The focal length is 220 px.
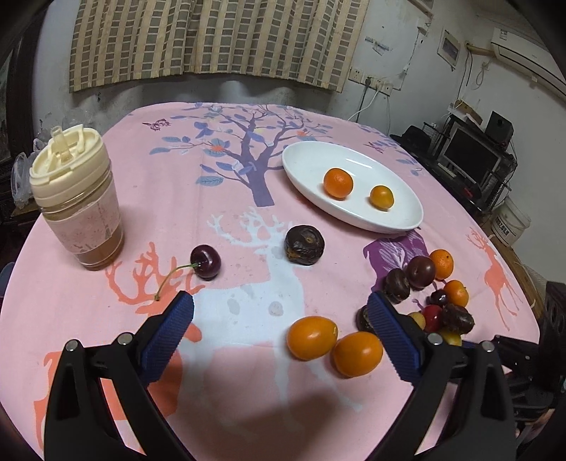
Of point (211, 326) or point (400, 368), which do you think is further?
point (211, 326)

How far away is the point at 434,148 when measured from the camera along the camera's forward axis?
1284 millimetres

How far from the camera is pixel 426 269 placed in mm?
215

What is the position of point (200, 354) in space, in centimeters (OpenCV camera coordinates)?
(-6.1, 9.3, 13.6)

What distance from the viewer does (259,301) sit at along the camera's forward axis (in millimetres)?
183

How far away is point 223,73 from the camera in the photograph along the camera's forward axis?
836 mm

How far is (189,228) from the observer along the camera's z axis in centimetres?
22.3

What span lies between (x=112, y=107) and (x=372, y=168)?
120.8 centimetres

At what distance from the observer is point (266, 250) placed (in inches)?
8.96

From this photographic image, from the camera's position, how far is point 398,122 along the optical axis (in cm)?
124.0

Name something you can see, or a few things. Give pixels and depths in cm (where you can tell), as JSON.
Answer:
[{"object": "smaller orange fruit", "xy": [381, 197], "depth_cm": 31.3}, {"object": "cherry", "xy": [206, 261], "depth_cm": 17.8}, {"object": "lidded jar", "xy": [75, 198]}, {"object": "mandarin", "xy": [338, 182], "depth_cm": 29.7}, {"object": "white plate", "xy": [399, 220], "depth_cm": 31.7}]

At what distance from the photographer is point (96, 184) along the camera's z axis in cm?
12.0

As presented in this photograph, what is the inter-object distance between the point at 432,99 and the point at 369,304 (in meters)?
1.772

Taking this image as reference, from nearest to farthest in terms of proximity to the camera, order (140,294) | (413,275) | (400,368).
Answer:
(400,368) < (140,294) < (413,275)

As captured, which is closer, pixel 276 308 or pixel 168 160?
pixel 276 308

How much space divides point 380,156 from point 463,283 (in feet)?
1.372

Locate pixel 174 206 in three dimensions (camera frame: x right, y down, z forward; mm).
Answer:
(-131, -29, 239)

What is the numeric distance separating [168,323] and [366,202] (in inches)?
13.01
